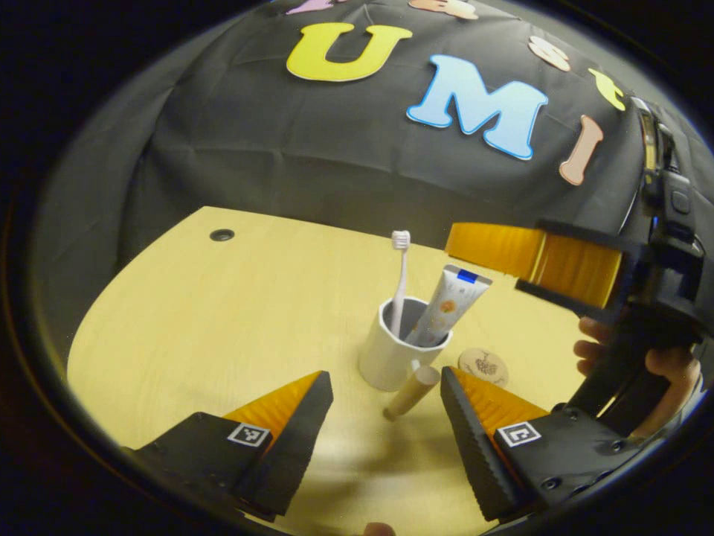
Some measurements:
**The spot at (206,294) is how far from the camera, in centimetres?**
Close to 31.4 cm.

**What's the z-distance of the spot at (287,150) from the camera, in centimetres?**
The depth is 53.7 cm.

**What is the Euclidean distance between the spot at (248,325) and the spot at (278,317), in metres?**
It's about 0.046 m.

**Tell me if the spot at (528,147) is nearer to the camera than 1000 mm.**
yes

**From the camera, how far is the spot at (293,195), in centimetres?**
That's 61.7 cm.

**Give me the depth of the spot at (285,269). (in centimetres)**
I'd say 42.2 cm.

